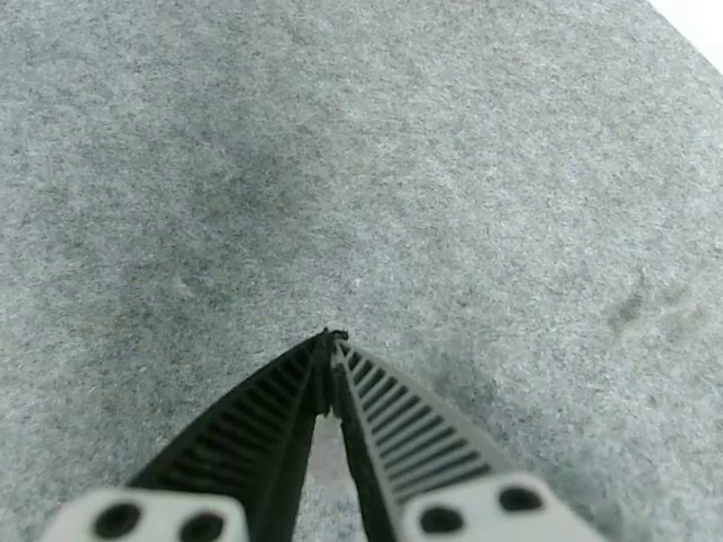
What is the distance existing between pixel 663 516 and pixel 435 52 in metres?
0.280

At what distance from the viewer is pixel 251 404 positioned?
0.337 ft

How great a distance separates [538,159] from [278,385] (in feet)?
0.796

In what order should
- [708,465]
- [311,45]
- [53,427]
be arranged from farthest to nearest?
[311,45], [708,465], [53,427]

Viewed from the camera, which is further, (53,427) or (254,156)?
(254,156)

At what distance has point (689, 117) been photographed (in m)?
0.331

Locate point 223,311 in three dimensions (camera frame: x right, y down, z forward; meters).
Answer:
(-0.065, 0.018, 0.240)

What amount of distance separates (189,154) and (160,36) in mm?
76

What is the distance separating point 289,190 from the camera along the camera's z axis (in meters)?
0.267

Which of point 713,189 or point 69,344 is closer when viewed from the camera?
point 69,344

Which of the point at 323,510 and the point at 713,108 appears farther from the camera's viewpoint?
the point at 713,108

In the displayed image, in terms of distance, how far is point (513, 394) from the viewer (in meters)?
0.251

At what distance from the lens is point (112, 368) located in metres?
0.225

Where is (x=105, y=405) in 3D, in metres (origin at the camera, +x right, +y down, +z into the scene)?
(-0.109, 0.057, 0.219)

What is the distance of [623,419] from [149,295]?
0.239 metres

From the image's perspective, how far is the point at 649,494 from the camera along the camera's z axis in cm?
24.7

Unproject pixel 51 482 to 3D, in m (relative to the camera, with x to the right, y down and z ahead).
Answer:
(-0.125, 0.086, 0.207)

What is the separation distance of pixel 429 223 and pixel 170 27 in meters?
0.183

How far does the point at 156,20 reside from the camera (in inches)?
11.33

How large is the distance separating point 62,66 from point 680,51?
0.387m

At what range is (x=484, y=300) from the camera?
0.265 m

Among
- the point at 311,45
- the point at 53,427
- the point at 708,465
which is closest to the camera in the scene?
the point at 53,427

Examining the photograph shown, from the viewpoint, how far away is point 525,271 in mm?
275
